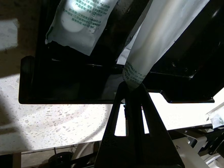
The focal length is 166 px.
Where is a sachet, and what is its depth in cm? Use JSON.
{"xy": [79, 22], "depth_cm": 10.0}
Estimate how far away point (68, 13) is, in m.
0.094
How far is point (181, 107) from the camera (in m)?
0.303
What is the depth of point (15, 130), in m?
0.185
